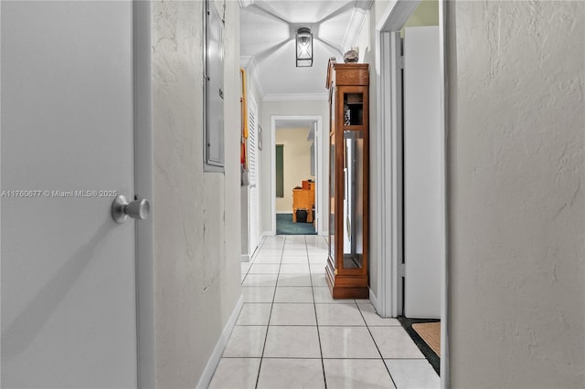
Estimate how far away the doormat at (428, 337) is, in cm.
218.5
